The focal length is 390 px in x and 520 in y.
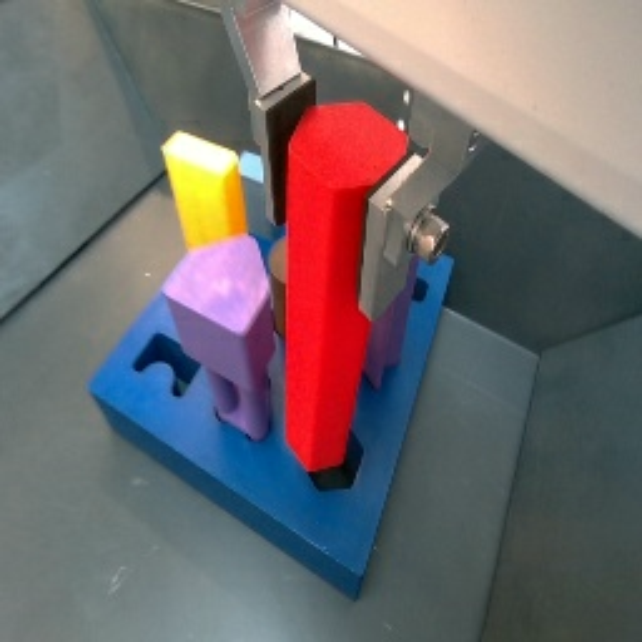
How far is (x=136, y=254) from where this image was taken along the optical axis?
44.0cm

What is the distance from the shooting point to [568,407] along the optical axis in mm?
306

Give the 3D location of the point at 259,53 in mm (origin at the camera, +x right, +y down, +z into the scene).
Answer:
(-17, -63, 122)

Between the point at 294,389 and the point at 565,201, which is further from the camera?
the point at 565,201

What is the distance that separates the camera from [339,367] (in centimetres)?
17.2

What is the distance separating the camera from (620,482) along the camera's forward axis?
0.806 feet

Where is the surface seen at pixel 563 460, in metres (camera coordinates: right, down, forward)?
(0.182, 0.076, 0.283)

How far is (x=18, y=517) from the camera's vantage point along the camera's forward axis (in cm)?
29.8

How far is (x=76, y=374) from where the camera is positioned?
1.186 feet

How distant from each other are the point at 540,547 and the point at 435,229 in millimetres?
236

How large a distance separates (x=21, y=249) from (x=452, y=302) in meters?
0.45

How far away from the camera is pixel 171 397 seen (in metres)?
0.29

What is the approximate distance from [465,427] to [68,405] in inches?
13.70

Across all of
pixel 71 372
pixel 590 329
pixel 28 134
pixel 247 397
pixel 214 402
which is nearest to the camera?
pixel 247 397

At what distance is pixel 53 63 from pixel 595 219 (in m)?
0.57

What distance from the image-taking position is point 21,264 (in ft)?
1.33

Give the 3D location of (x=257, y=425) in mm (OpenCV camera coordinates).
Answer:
(-38, 52, 262)

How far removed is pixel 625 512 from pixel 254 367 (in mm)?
231

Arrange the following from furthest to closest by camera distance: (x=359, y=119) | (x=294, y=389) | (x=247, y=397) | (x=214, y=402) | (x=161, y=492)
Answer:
(x=161, y=492) > (x=214, y=402) > (x=247, y=397) > (x=294, y=389) > (x=359, y=119)

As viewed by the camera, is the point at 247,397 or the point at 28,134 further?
the point at 28,134

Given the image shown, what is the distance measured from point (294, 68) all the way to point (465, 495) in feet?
0.89

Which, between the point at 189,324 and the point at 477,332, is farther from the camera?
the point at 477,332

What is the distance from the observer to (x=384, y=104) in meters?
0.36
